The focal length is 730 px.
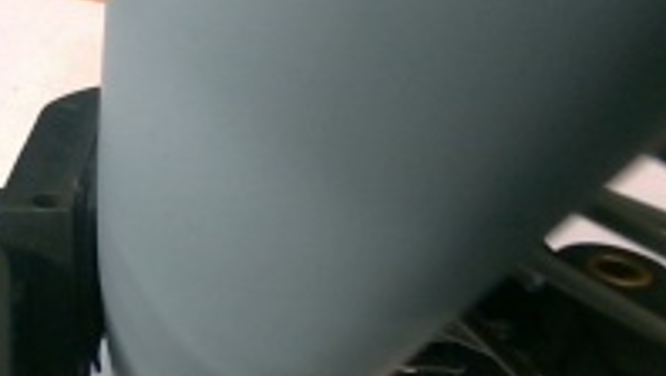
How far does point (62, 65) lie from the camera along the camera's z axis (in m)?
0.433

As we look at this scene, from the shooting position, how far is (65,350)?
77mm

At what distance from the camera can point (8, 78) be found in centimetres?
43.5

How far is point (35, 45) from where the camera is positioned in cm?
44.9

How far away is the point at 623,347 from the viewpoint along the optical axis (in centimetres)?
7.2

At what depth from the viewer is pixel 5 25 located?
46.7 cm
